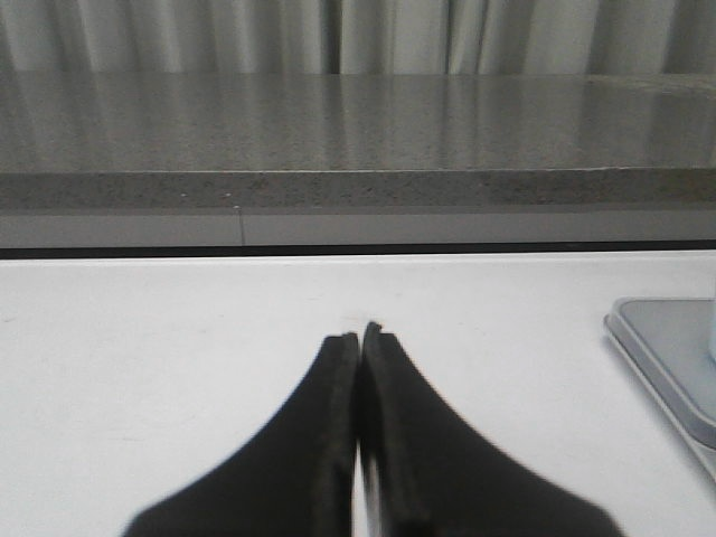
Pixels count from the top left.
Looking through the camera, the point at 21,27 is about 41.4 inches away.
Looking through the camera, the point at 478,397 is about 15.4 inches away.
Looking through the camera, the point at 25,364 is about 16.6 inches away.
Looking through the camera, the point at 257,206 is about 22.0 inches away.
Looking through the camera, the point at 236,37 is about 42.9 inches away.
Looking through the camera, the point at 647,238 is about 24.1 inches away.
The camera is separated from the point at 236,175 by 21.3 inches.
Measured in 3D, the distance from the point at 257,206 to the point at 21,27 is 32.3 inches.
